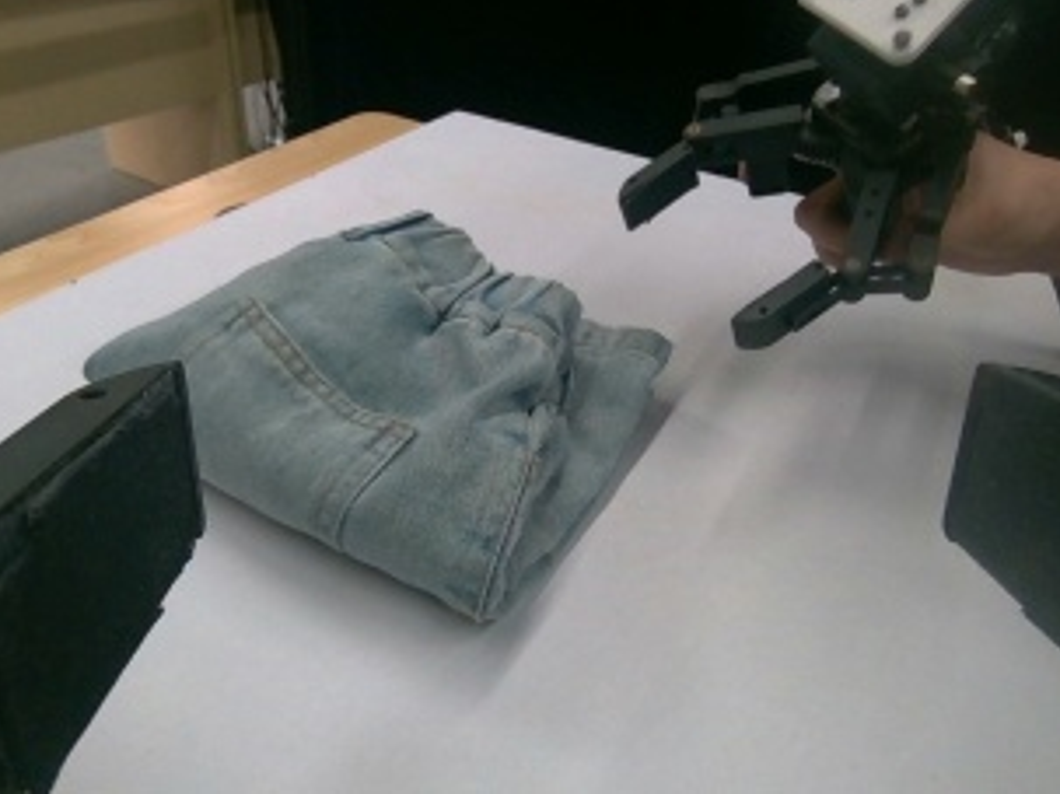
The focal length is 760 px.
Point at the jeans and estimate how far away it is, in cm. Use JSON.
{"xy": [421, 400], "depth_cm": 28.4}
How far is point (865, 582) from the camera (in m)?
0.284
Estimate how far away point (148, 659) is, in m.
0.243
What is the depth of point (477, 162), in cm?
59.9
